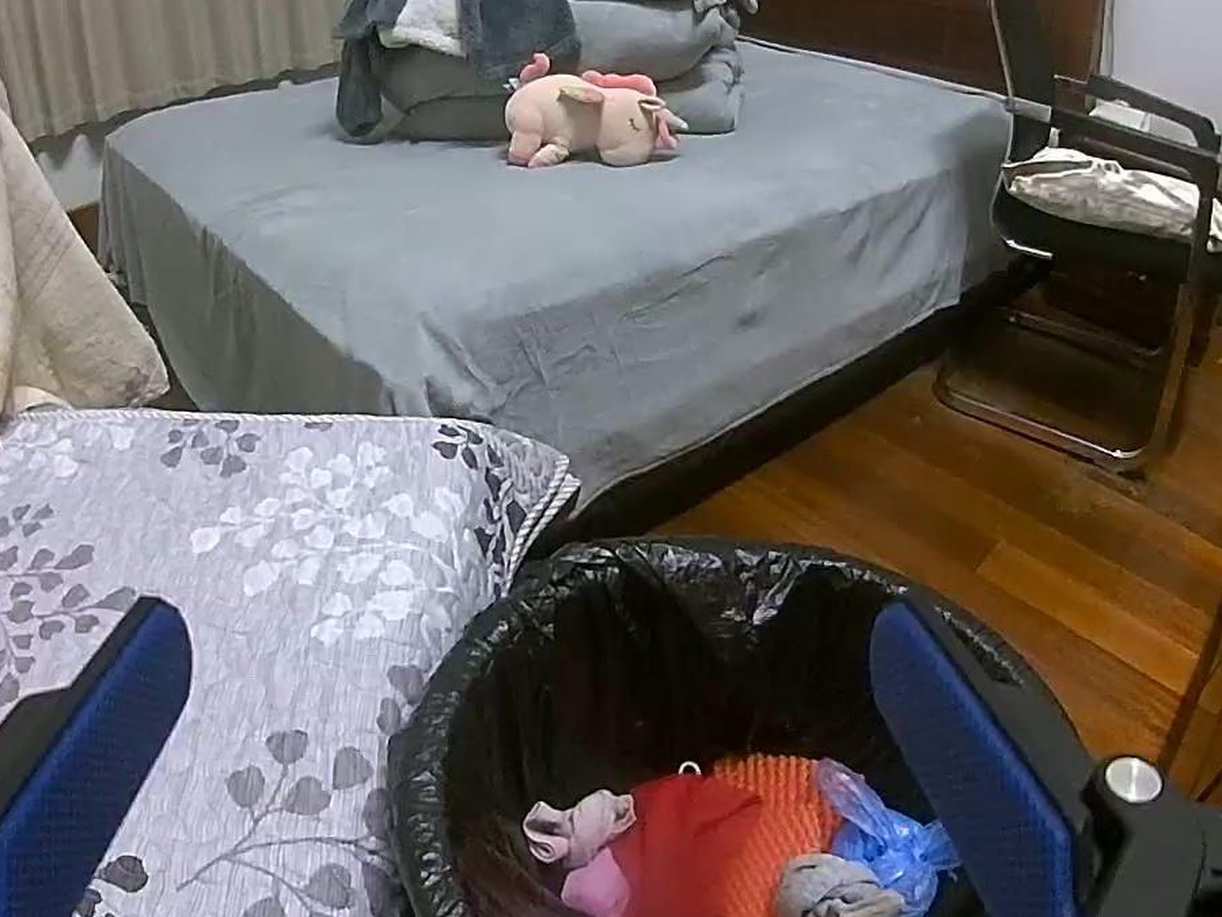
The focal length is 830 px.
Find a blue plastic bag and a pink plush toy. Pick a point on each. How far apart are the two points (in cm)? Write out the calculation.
Blue plastic bag: at (902, 851), depth ≈ 35.8 cm
Pink plush toy: at (554, 114), depth ≈ 137.2 cm
Offset in the image plane ≈ 71.6 cm
Depth offset = 137.2 - 35.8 = 101.4 cm
Total distance = √(offset in the image plane² + depth offset²) = √(71.6² + 101.4²) = 124.1 cm
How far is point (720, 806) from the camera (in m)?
0.41
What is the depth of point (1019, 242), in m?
1.30
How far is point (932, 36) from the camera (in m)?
2.10
